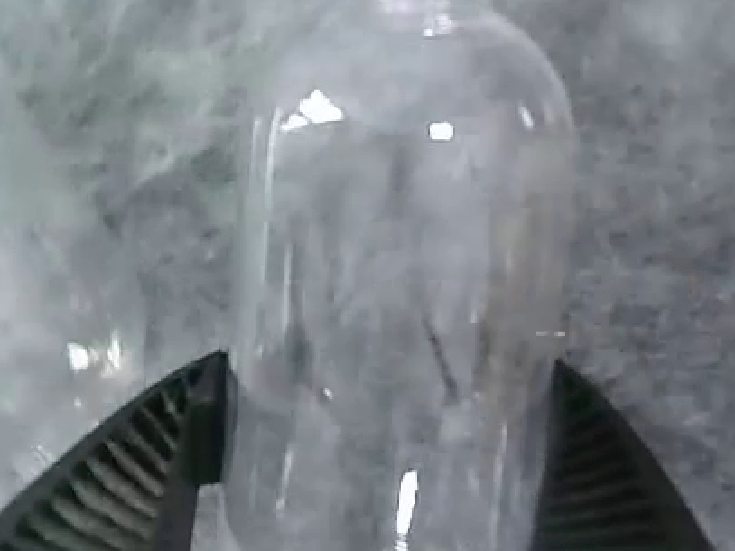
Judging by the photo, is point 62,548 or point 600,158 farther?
point 600,158

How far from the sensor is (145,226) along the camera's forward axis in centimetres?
13.9

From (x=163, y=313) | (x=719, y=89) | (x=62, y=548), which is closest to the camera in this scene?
(x=62, y=548)

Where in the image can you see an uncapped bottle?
(405, 179)

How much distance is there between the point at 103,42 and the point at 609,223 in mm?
90

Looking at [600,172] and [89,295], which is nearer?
[600,172]

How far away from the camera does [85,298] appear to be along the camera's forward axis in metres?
0.14

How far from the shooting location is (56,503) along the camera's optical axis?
0.09 metres

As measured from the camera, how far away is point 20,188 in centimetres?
14.5

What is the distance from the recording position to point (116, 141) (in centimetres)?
14.0

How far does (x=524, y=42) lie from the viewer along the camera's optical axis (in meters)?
0.12

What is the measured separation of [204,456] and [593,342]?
0.06 m

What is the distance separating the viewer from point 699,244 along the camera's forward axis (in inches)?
4.68

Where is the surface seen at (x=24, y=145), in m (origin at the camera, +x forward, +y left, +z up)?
(0.144, 0.062, 0.024)

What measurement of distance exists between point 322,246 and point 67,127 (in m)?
0.06

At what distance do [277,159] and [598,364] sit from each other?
5.7 cm

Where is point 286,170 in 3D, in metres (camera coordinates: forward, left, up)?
(0.123, 0.012, 0.016)

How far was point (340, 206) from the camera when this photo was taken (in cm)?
12.1
